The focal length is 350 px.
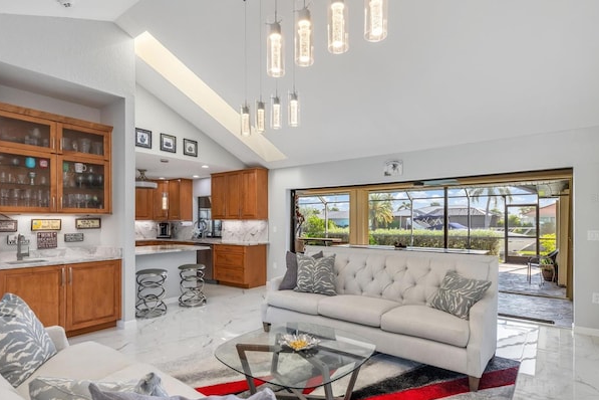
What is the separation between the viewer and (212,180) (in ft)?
25.3

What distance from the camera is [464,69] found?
12.0 ft

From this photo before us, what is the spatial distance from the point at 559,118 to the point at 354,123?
2448 millimetres

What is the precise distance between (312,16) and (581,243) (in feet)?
13.0

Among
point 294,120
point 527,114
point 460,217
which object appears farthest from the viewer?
point 460,217

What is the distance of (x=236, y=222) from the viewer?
7676mm

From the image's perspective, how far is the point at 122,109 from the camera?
4447mm

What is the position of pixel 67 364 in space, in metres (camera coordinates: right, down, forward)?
(-1.27, 0.90, 1.94)

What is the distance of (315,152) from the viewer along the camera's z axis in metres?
6.12

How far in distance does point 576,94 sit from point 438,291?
2.55 metres

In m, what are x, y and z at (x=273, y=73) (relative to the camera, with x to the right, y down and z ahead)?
(-0.17, -0.82, 2.25)

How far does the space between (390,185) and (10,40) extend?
5156 millimetres

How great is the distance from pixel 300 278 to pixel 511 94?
314cm

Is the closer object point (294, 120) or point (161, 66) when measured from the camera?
point (294, 120)

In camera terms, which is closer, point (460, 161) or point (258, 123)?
point (258, 123)

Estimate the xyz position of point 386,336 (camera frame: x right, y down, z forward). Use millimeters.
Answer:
(787, 1222, 3122)

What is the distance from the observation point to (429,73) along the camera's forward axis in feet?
12.5

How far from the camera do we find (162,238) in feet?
28.5

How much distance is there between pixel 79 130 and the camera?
4.25 metres

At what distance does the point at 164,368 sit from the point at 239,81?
11.7 feet

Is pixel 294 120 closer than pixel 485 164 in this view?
Yes

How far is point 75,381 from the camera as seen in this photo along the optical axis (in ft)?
3.74

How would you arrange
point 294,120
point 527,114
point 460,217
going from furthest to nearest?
point 460,217 → point 527,114 → point 294,120
